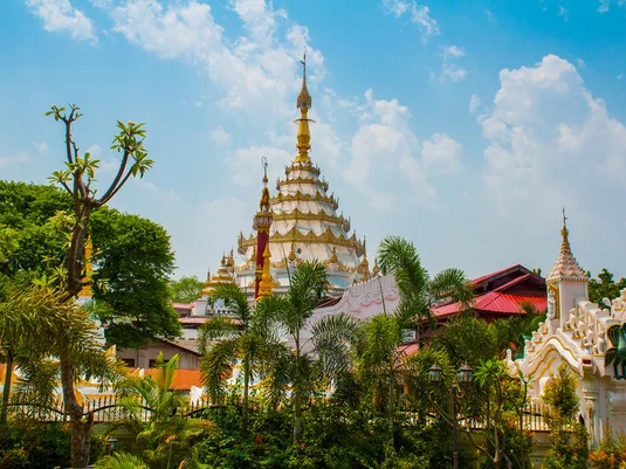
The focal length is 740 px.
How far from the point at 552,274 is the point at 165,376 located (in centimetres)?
1055

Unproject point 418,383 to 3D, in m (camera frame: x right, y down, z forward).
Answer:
(2.30, 3.25, 16.21)

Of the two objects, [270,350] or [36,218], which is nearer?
[270,350]

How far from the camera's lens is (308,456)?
15492 mm

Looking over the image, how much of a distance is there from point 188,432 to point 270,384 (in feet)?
9.00

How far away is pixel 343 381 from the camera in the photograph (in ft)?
53.6

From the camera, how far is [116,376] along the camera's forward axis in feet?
45.4

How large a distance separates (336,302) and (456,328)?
1919cm

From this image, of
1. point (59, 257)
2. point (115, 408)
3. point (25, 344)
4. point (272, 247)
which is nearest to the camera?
point (25, 344)

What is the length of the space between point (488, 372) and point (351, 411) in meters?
3.24

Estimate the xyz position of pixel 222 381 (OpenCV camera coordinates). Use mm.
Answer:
(-2003, 3278, 16433)

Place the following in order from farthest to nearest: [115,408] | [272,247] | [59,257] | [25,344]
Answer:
[272,247] > [59,257] > [115,408] > [25,344]

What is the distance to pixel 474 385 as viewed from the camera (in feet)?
53.7

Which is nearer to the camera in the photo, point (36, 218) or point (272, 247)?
point (36, 218)

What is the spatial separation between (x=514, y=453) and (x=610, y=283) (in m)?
19.3

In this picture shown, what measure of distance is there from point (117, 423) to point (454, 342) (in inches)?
305

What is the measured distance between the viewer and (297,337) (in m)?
16.4

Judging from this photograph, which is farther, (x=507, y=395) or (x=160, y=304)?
(x=160, y=304)

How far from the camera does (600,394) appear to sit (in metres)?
15.8

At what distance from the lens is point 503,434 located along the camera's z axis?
14986 millimetres

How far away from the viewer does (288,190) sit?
58.1 metres

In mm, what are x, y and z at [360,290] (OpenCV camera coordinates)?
(2003, 2347, 30944)

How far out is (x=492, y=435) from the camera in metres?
16.6
